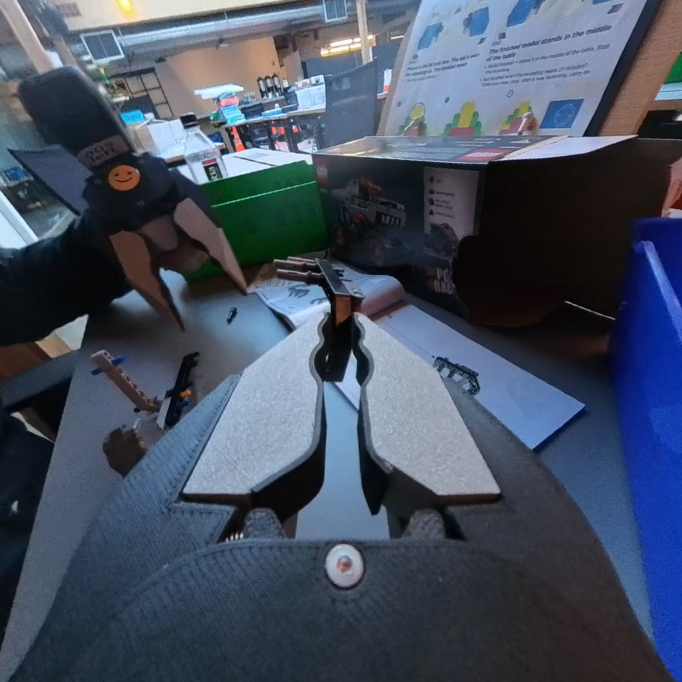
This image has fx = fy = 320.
the spot at 71,367/the spot at 656,112 closer to camera ... the spot at 71,367
Euclidean the spot at 656,112–the spot at 71,367 ... 81.0 inches
farthest of the spot at 504,513 and the spot at 50,315 ... the spot at 50,315
